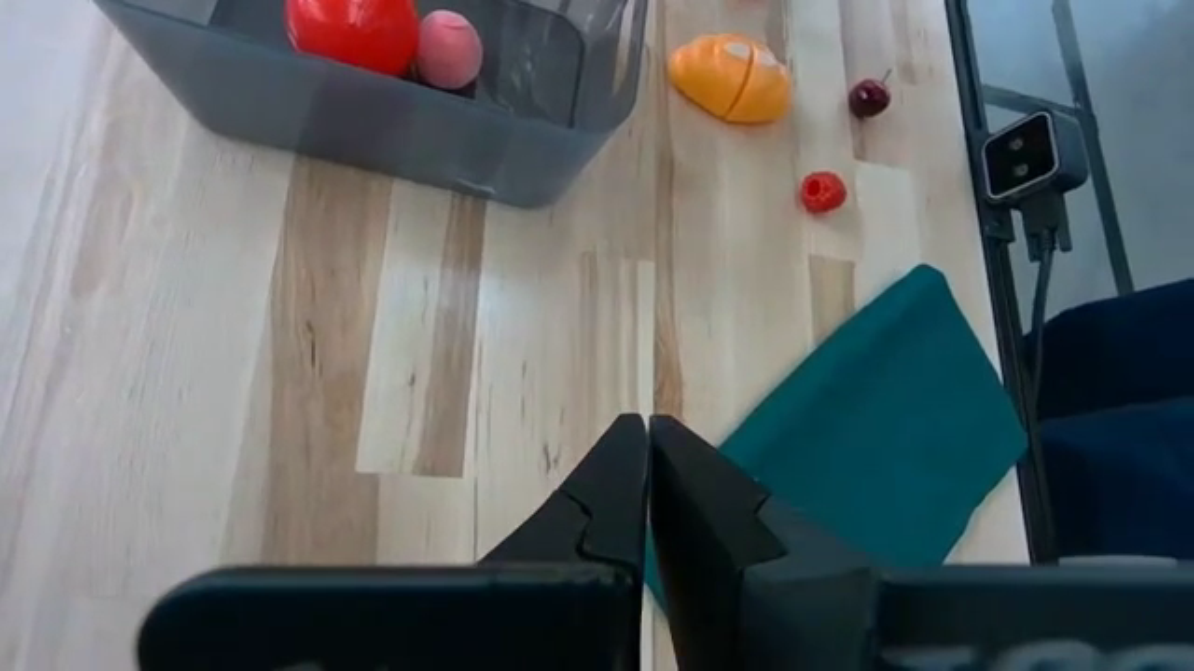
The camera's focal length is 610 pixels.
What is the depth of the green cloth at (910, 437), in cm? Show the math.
True span ≈ 12.4 cm
Opposite edges: (817, 349), (978, 502)
Span in the image = sqrt((978 - 817)^2 + (502 - 349)^2) = 222 px
Depth = focal length * true span / span in the image = 610 * 12.4 / 222 = 34.1 cm
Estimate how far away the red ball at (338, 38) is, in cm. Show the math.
True span ≈ 5.3 cm
Opposite edges: (290, 38), (416, 38)
Span in the image = 416 - 290 = 126 px
Depth = focal length * true span / span in the image = 610 * 5.3 / 126 = 25.7 cm
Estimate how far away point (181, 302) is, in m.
0.25
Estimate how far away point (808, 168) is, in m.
0.36
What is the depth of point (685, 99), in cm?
34.9
